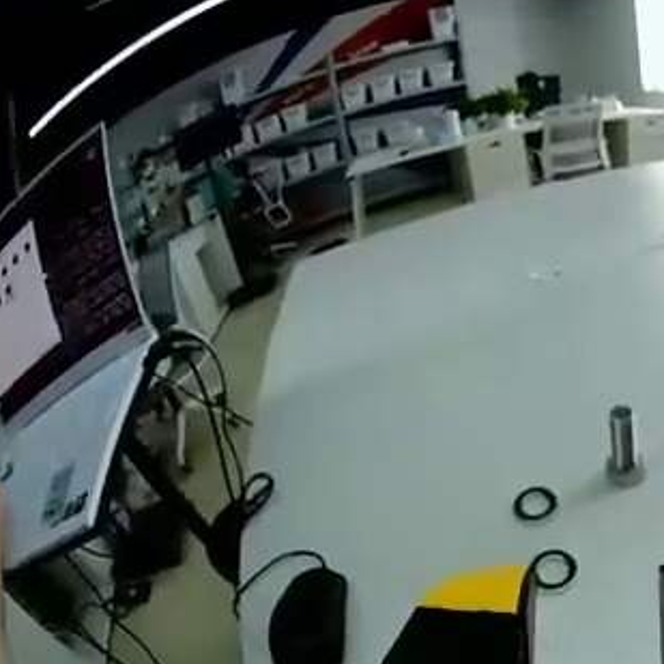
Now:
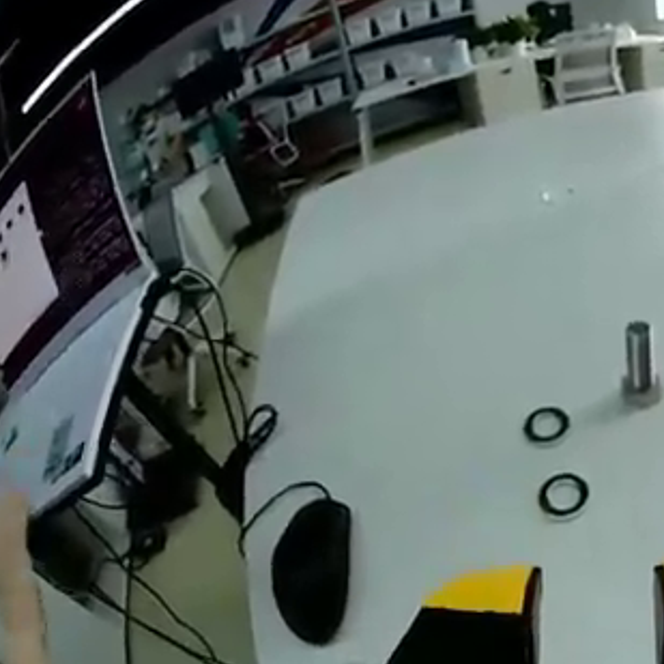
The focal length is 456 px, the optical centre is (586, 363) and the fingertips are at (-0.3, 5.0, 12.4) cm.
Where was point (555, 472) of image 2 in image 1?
[544, 549]
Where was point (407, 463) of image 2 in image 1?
[401, 536]
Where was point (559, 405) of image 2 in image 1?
[547, 485]
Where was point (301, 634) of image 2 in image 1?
out of view
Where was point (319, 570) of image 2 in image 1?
[317, 637]
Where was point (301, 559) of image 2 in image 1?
[301, 628]
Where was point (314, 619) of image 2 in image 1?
out of view
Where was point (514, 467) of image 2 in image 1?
[504, 543]
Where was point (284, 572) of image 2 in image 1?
[282, 636]
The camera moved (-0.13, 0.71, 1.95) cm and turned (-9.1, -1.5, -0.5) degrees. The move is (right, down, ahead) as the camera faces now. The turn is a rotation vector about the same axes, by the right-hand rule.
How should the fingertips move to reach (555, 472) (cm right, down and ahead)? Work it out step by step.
Match in image 1: (544, 549)
Lens distortion: small
Without the rotation = (544, 549) rotated by (9.1, 1.5, 0.5) degrees = (557, 468)
Disparity in y = 468 − 472 = -4 px, too small to triangulate
Depth ≈ 32.2 cm
Right of the camera ≈ -2.2 cm
Down from the camera ≈ 7.9 cm
Offset = (right, down, depth) − fingertips = (-2.2, 7.9, 32.2) − (-0.3, 5.0, 12.4) = (-1.9, 2.9, 19.8) cm
Between the fingers? no
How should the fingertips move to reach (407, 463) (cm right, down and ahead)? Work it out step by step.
Match in image 1: (401, 536)
Lens distortion: too large to triangulate
Depth ≈ 34.0 cm
Right of the camera ≈ -14.4 cm
Down from the camera ≈ 8.0 cm
Offset = (right, down, depth) − fingertips = (-14.4, 8.0, 34.0) − (-0.3, 5.0, 12.4) = (-14.1, 3.0, 21.6) cm
Between the fingers? no
